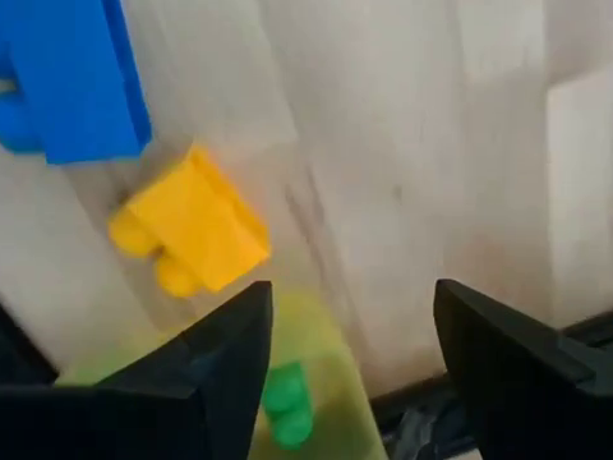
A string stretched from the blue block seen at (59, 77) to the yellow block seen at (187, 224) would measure 8 centimeters.
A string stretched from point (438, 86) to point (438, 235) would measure 9 centimeters.
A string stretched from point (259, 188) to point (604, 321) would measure 28 centimeters.
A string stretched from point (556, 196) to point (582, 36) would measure 9 centimeters.
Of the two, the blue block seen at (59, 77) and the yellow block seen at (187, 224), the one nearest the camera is the blue block.
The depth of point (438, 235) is 26 centimeters.
